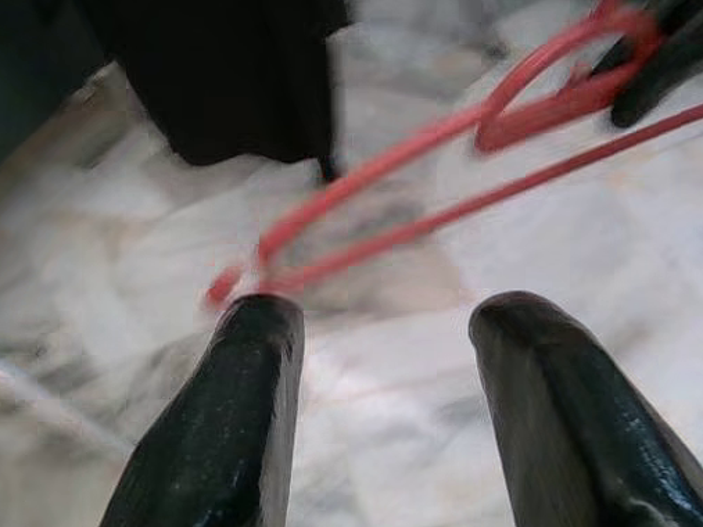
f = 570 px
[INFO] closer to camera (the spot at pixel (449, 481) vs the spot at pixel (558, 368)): spot at pixel (558, 368)
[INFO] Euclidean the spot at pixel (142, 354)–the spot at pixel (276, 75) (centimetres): 54.7
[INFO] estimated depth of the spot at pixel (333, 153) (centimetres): 102.3
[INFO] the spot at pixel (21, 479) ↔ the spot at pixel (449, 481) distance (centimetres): 71.4
